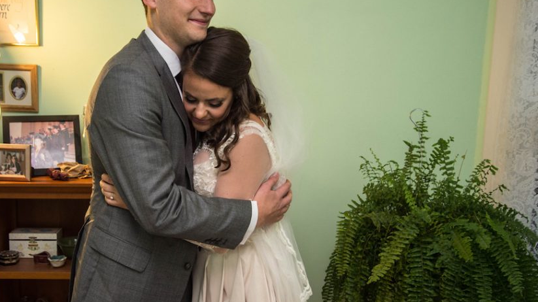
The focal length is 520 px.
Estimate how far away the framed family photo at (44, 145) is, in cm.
241.6
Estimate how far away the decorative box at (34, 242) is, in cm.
241.6
